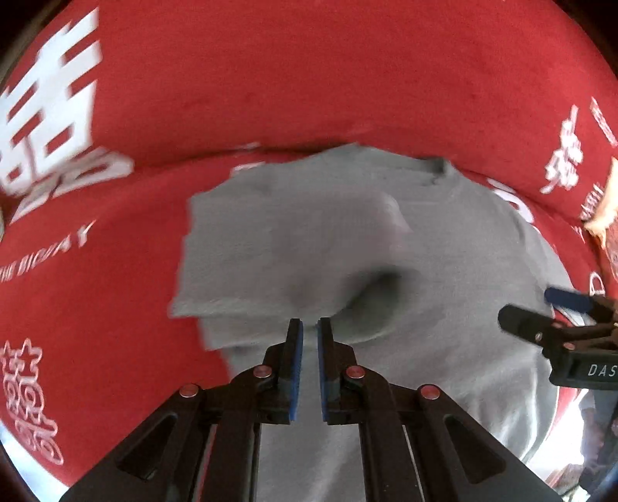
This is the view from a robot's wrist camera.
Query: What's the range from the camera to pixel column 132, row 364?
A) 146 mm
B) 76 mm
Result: A
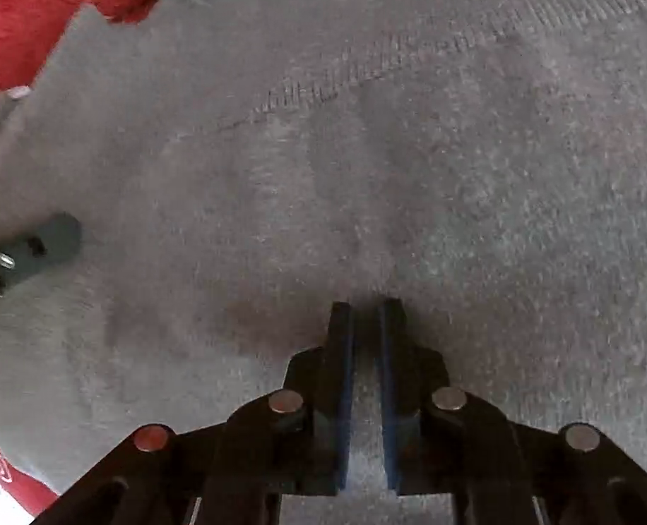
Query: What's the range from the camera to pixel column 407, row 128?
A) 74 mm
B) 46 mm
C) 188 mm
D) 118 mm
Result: D
